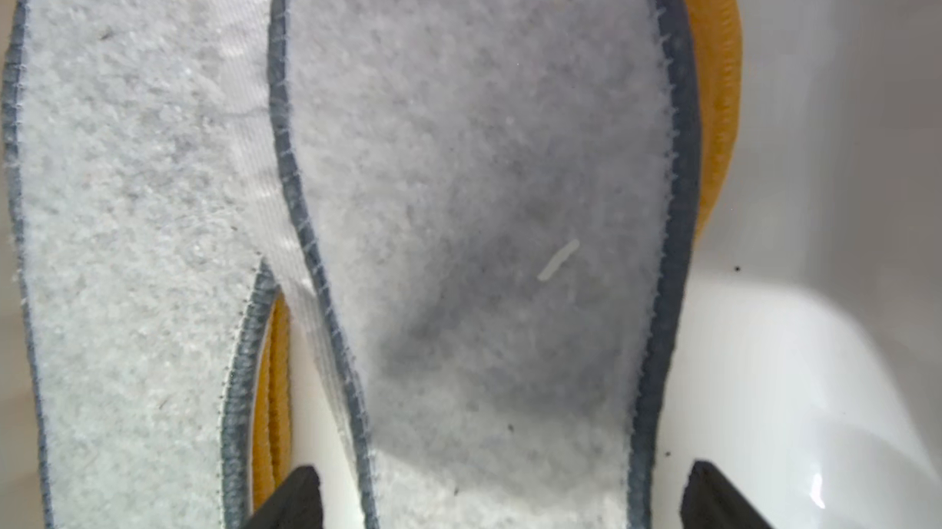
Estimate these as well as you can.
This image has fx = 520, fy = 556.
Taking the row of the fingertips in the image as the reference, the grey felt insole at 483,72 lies above it.
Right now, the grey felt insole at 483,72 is 7.2 cm from the gripper tips.
